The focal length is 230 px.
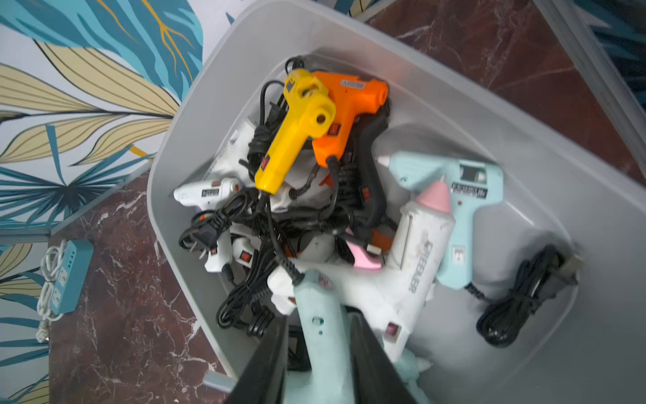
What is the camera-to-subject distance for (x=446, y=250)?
21.2 centimetres

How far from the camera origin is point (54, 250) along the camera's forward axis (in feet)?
1.82

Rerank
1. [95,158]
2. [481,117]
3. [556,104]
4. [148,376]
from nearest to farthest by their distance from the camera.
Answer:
[481,117], [556,104], [148,376], [95,158]

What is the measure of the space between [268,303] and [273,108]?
0.739ft

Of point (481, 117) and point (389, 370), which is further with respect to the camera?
point (481, 117)

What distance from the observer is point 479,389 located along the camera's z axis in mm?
214

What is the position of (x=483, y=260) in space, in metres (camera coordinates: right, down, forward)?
(0.168, 0.058, 0.230)

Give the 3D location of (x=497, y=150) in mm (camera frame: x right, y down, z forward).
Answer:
(155, -38, 194)

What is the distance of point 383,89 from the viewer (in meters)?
0.24

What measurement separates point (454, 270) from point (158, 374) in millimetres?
514

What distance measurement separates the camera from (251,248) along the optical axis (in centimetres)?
29.0

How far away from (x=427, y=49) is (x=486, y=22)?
0.06m

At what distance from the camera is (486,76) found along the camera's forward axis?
245 mm

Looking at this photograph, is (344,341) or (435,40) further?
(435,40)

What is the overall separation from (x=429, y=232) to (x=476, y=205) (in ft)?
0.19

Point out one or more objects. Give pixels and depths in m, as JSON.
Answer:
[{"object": "mint glue gun", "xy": [316, 301], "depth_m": 0.181}]

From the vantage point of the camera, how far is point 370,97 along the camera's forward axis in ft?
0.77

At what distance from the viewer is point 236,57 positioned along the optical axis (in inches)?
12.06
